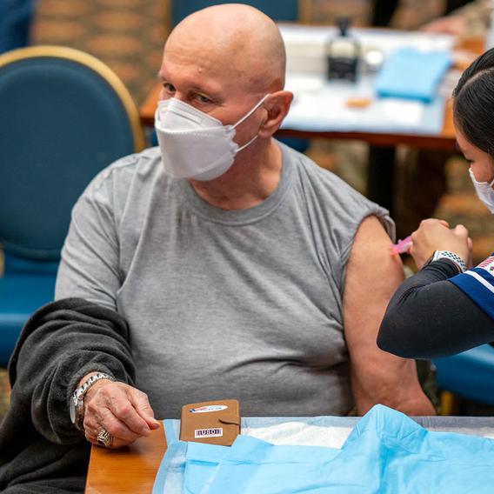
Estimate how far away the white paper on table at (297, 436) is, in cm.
309.0
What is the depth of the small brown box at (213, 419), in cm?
306.1
